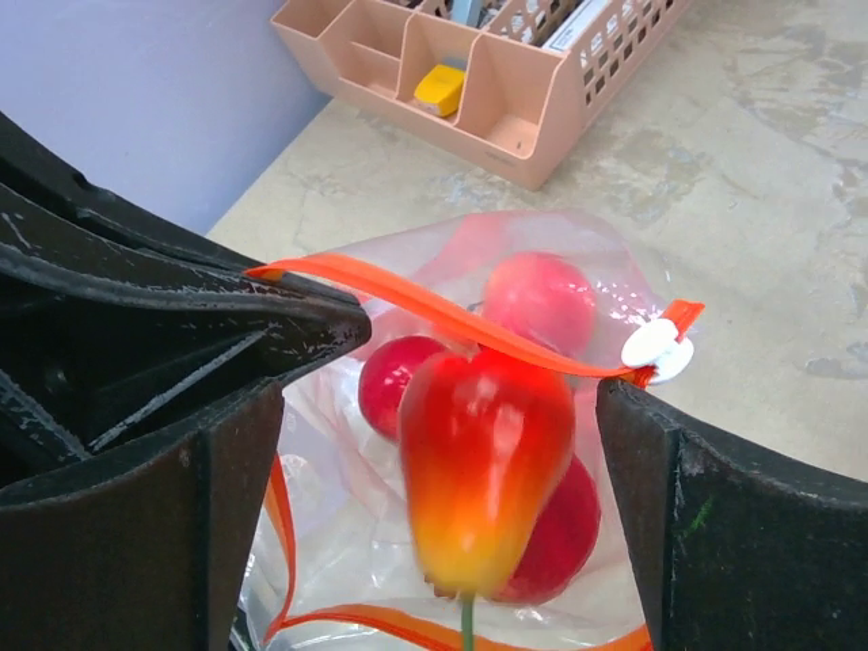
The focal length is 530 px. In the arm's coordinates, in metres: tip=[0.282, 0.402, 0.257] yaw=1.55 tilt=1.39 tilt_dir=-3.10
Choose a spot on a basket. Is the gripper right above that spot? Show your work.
Basket: at (532, 98)
Spot straight below the gripper: (458, 409)
Offset right in the picture: about 0.020 m
Offset up in the picture: about 0.331 m
Picture right, in the arm's axes = (cos(yaw), sin(yaw)) = (cos(1.55), sin(1.55)) = (0.021, 1.000)
Picture up, in the arm's axes = (-sin(yaw), cos(yaw)) = (-1.000, 0.021)
Move = offset right * picture right + offset up * picture up = 0.020 * (0.021, 1.000) + 0.331 * (-1.000, 0.021) = (-0.331, 0.027) m
Target = tip + move = (0.282, 0.402) + (-0.331, 0.027) = (-0.049, 0.429) m
Length of the move = sqrt((-0.331)^2 + 0.027^2) = 0.332 m
Lined up (within 0.02 m)? 0.332 >= 0.02, so no
